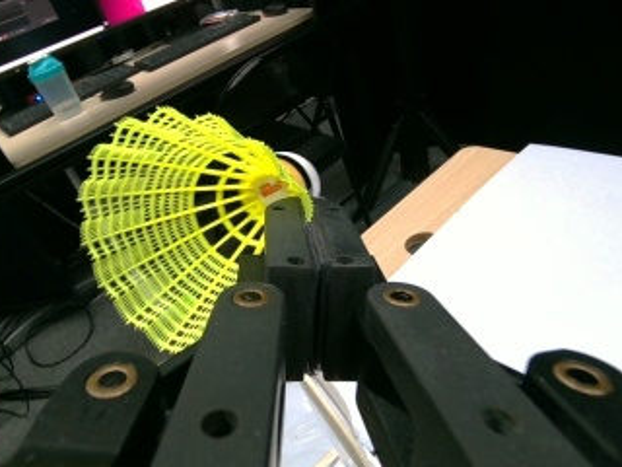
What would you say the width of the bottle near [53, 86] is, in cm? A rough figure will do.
About 9cm, judging by the image.
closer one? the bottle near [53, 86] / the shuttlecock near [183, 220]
The shuttlecock is closer.
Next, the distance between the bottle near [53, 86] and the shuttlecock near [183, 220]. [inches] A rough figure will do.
Best guess: 45in.
